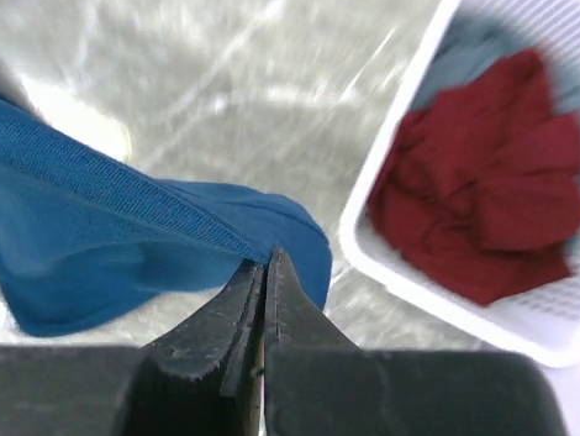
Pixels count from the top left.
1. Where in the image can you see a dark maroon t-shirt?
493,198
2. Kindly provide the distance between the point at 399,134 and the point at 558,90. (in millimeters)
205 millimeters
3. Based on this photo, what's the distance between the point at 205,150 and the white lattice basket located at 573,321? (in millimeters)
387 millimeters
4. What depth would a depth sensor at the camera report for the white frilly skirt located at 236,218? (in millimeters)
white frilly skirt not found
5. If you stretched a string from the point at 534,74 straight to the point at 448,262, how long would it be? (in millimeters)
212 millimeters
